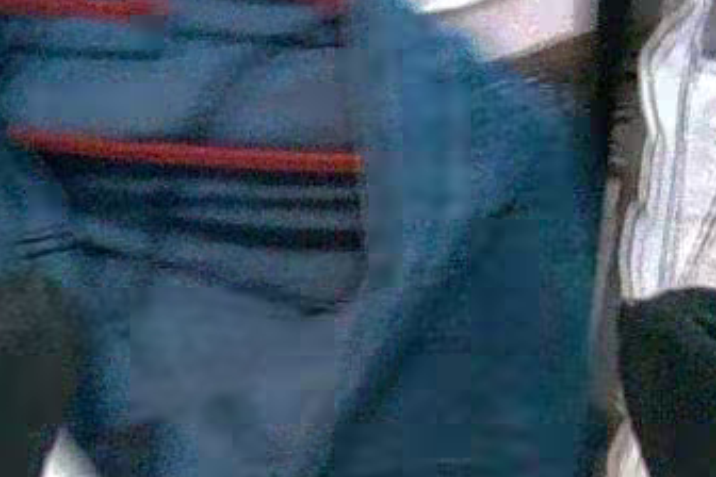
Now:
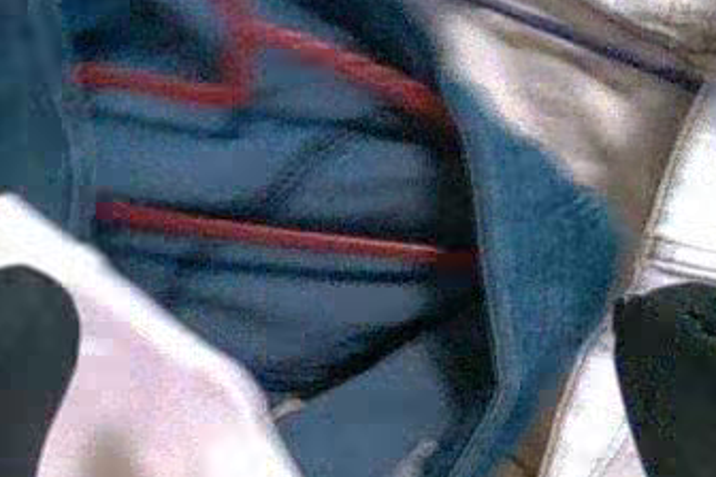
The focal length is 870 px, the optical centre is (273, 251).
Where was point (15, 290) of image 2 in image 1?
on the gripper
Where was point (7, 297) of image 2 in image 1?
on the gripper
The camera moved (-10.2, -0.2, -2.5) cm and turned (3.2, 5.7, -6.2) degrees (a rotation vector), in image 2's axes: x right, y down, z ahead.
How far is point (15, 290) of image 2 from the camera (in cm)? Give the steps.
In image 1: it moves with the camera, so can't triangulate
Depth: about 9.2 cm
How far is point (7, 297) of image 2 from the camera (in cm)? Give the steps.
In image 1: it moves with the camera, so can't triangulate
Depth: about 8.9 cm
